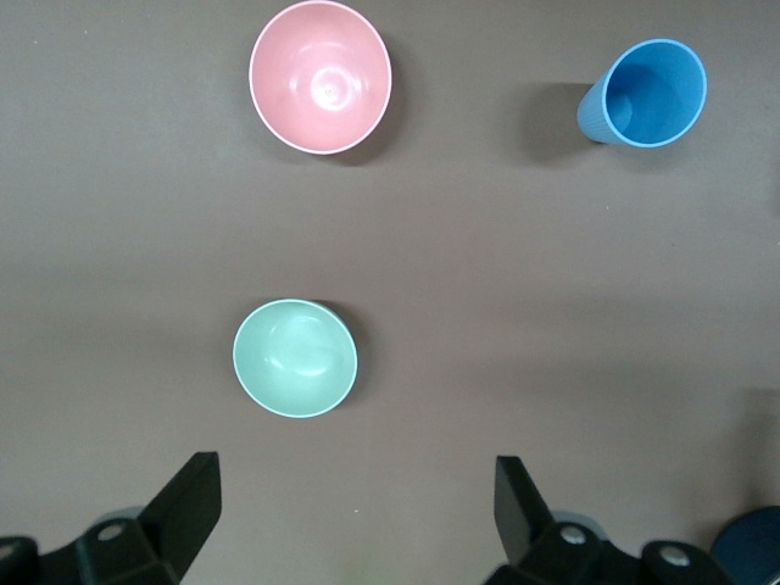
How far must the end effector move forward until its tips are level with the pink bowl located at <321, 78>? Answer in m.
Around 0.347 m.
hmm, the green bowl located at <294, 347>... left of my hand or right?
Left.
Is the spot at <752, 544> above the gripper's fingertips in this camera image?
No.
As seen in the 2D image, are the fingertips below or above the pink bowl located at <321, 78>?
Below.
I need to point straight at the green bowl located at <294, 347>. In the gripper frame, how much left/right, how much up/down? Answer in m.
0.102 m left, 0.049 m down.
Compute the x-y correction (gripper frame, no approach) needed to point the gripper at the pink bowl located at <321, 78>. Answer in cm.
5.9 cm left, 24.2 cm up.
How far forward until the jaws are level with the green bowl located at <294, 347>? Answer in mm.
Around 390 mm.
